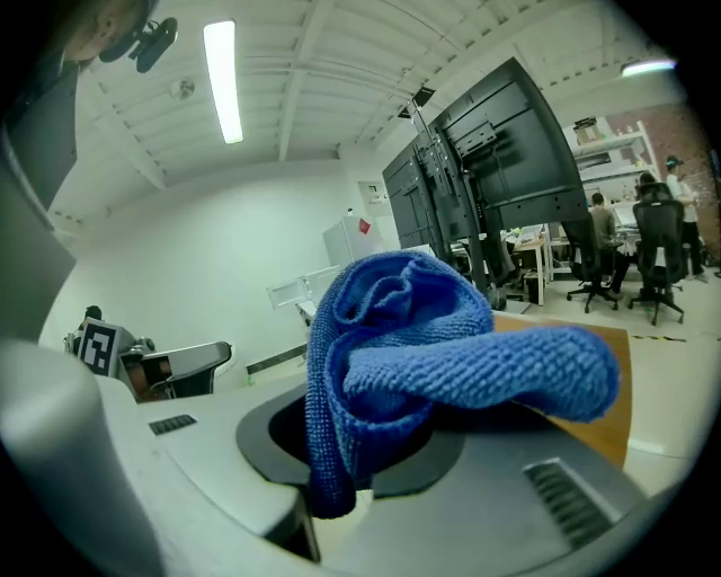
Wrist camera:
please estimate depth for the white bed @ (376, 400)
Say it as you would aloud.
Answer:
not in view
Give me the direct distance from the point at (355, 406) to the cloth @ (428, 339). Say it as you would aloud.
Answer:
four centimetres
